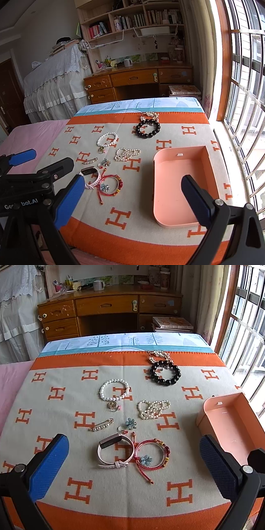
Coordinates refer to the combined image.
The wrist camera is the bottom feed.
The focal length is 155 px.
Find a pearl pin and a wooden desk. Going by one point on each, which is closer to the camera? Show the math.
Pearl pin: pixel (102, 425), depth ≈ 30.4 cm
Wooden desk: pixel (108, 306), depth ≈ 104.6 cm
Depths: 30.4 < 104.6
Closer: pearl pin
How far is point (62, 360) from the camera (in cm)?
46.9
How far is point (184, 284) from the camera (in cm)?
95.0
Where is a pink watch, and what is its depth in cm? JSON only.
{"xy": [115, 451], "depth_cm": 26.8}
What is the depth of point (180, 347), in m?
0.518
